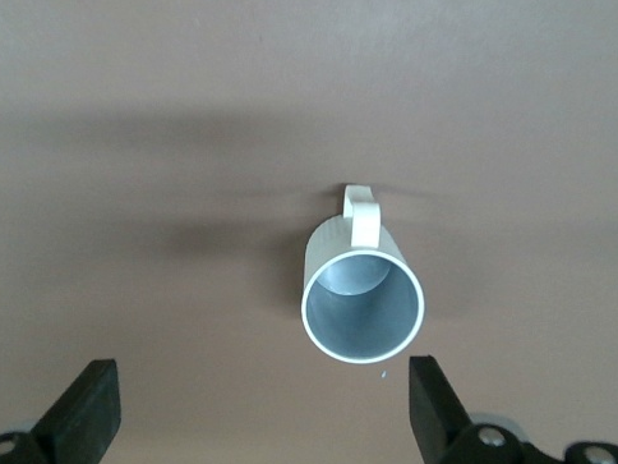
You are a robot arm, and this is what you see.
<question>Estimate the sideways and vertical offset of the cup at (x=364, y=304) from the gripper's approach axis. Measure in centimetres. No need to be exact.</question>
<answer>Right 7 centimetres, down 6 centimetres.</answer>
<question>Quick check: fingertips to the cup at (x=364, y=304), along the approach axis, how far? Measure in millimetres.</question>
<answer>226 millimetres.</answer>
